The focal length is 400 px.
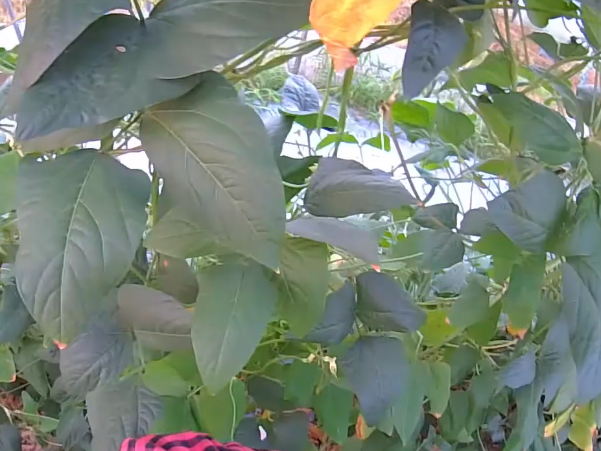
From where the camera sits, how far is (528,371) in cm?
37.4

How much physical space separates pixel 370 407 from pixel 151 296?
0.769 ft

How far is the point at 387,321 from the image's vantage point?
41.1 cm

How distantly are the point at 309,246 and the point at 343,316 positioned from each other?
120 mm

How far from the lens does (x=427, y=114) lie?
1.601 ft

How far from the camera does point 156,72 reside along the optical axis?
0.200m

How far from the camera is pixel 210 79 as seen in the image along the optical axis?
23.0cm

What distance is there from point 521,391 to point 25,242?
59.3 centimetres

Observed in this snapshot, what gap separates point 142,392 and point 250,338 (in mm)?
143

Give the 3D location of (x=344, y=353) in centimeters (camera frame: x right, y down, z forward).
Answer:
(4.8, 12.7, 38.9)

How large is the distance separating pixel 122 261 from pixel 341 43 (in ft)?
0.489

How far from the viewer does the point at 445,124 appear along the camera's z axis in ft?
1.599

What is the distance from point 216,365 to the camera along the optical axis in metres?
0.262

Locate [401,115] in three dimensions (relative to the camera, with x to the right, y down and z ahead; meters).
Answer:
(0.133, -0.141, 0.487)

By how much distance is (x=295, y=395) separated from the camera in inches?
25.12

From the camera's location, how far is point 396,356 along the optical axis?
1.252 ft

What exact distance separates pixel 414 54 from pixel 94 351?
37.4 centimetres

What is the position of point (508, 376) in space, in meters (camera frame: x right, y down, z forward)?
(0.232, 0.147, 0.364)
